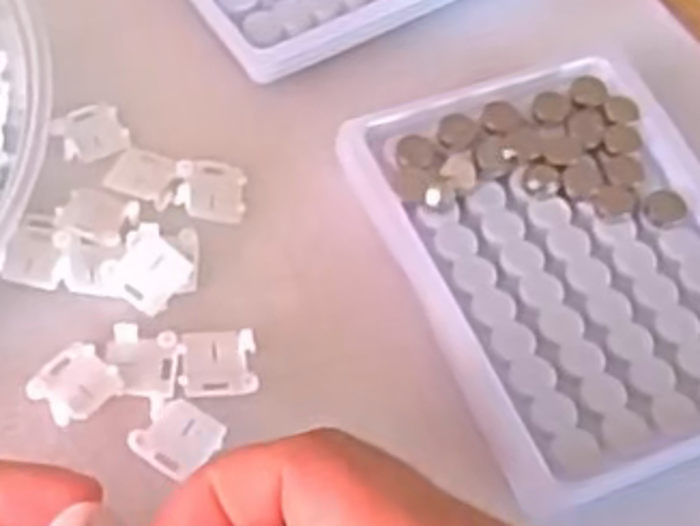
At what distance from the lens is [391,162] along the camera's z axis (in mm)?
365

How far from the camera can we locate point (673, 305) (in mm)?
355

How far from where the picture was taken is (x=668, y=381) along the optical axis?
341 mm

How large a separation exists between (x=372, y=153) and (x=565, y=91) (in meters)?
0.07

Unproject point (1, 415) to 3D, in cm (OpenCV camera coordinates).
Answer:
(-9.5, 4.1, 32.4)

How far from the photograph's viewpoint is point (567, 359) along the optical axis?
1.119 ft

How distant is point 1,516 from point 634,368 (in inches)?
7.09

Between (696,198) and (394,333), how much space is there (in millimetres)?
100

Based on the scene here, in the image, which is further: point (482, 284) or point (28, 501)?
point (482, 284)

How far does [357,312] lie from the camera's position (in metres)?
0.35

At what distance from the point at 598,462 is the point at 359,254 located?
0.299ft

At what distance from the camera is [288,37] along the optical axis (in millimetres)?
395

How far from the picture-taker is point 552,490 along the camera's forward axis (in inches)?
12.57

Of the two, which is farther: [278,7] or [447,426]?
[278,7]

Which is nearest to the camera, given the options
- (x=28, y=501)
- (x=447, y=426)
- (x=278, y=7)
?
(x=28, y=501)

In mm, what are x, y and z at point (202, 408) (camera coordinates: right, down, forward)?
(-40, 40, 331)

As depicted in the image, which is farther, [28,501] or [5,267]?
[5,267]

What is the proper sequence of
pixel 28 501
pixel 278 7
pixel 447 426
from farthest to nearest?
1. pixel 278 7
2. pixel 447 426
3. pixel 28 501

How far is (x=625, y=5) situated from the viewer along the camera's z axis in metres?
0.43

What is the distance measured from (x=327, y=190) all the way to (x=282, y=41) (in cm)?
5.3

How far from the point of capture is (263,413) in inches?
13.13

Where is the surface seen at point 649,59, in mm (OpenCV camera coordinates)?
(94, -64, 404)

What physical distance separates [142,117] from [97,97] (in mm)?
16
